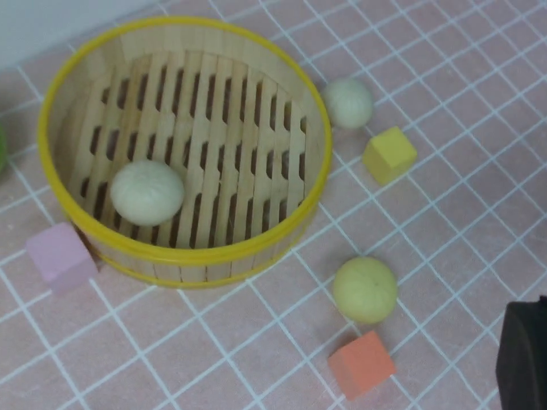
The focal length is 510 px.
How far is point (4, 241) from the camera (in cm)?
39.5
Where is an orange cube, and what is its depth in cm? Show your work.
Position in the image: (361, 363)
Endpoints: (336, 379), (386, 351)
Size in the image = √((386 - 336)² + (379 - 351)²) = 57 px
True size ≈ 4.6 cm
Distance from the camera = focal length × true size / size in the image = 510 × 4.6 / 57 = 41.2 cm
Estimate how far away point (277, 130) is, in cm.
46.5
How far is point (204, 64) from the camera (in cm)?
47.6
